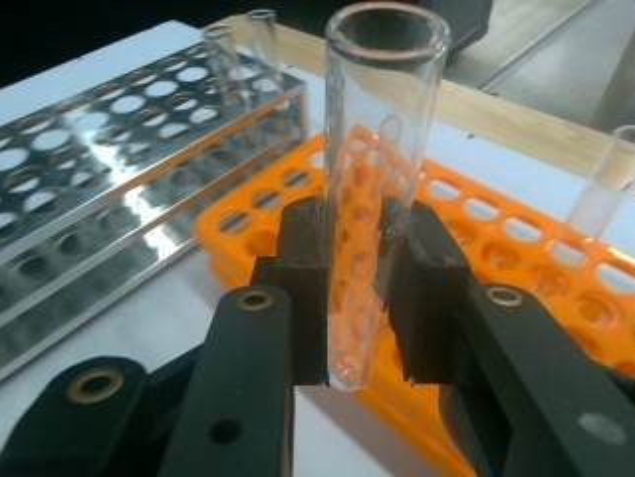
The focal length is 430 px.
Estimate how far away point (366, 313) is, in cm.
8.9
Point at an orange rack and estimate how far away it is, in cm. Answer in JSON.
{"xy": [620, 303], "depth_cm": 17.9}
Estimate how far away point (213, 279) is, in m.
0.258
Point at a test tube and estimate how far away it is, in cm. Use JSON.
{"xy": [634, 146], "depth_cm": 14.7}
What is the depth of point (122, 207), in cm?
23.9
